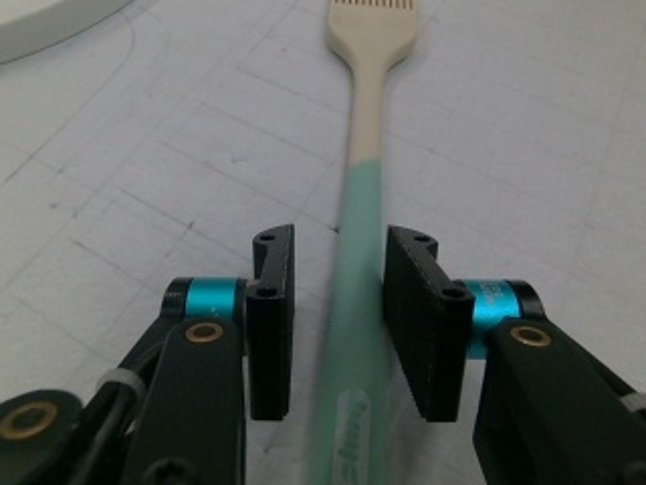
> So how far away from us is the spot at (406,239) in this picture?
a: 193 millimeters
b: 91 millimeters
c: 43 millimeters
b
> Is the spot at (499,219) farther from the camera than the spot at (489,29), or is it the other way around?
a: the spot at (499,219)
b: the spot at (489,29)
b
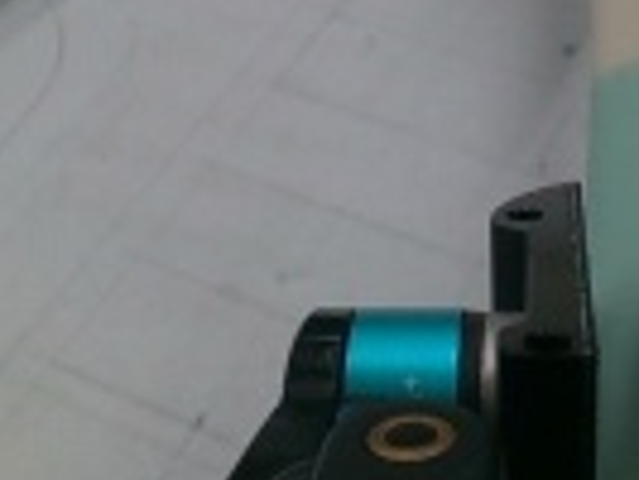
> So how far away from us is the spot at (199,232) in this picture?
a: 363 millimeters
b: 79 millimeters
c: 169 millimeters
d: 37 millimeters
c
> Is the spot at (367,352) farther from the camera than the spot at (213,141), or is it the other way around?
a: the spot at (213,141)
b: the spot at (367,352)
a
